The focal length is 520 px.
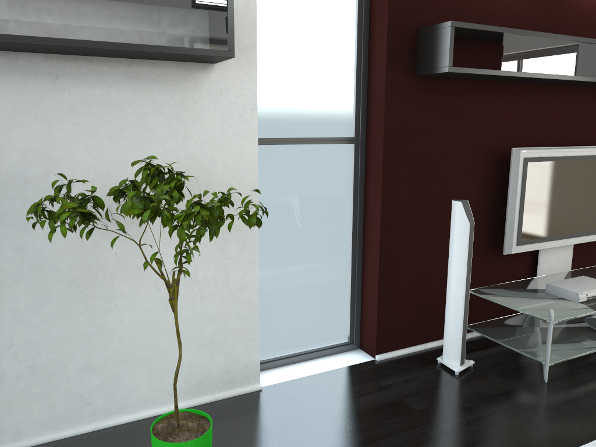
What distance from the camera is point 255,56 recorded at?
2.92 meters

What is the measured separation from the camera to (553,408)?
308 cm

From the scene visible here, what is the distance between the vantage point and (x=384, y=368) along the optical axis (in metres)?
3.57

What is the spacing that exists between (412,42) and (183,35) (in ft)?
5.40

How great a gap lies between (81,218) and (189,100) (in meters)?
1.02

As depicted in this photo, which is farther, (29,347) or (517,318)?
(517,318)

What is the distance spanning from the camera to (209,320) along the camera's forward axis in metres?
3.07

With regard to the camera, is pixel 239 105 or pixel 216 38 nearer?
pixel 216 38

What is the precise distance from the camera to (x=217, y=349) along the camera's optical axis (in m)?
3.12

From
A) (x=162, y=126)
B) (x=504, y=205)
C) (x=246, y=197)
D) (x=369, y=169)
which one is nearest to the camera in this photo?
(x=246, y=197)

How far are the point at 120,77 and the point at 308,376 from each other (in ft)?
7.15

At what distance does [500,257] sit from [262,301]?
78.8 inches

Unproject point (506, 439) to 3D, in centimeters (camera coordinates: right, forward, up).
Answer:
(112, 278, -116)

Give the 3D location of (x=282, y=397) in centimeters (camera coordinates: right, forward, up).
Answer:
(-10, 319, -107)

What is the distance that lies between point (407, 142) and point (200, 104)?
57.5 inches

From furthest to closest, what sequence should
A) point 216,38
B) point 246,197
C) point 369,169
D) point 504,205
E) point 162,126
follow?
point 504,205
point 369,169
point 162,126
point 216,38
point 246,197

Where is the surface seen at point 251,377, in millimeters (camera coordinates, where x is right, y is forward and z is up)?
(-293, 3267, -974)

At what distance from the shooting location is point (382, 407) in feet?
10.1

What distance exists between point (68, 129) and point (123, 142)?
264mm

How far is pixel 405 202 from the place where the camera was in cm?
360

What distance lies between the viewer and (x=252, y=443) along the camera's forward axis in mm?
2724

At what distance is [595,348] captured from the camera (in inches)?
141

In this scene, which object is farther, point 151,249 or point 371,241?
point 371,241
